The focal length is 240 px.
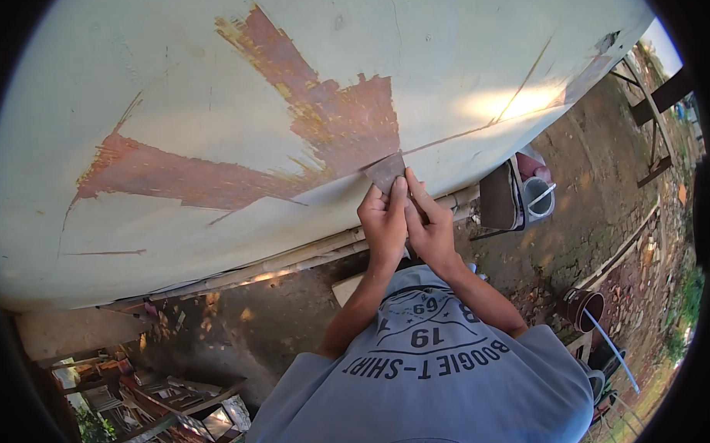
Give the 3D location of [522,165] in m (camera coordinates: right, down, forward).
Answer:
(0.887, -0.288, 1.006)

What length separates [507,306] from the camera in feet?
1.108

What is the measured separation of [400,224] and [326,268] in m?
1.452

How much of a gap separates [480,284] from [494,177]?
697 mm

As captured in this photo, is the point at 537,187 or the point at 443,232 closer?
the point at 443,232

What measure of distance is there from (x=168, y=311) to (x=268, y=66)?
3309mm

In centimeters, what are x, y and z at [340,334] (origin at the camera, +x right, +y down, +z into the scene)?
(-2.5, 20.4, 39.1)

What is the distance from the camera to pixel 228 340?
1.967 meters

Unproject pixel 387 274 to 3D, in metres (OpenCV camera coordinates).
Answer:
(0.049, 0.079, 0.349)

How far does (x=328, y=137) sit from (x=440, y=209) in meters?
0.191

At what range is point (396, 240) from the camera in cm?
32.8

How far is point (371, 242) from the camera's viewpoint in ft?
1.114

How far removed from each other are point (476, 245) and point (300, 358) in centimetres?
151.8

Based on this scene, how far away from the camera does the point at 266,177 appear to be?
0.254 metres

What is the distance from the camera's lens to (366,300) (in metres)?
0.366

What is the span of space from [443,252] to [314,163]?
0.226 meters

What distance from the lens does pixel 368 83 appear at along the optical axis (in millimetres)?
150

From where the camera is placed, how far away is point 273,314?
71.92 inches

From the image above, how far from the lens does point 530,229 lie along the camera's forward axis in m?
1.422
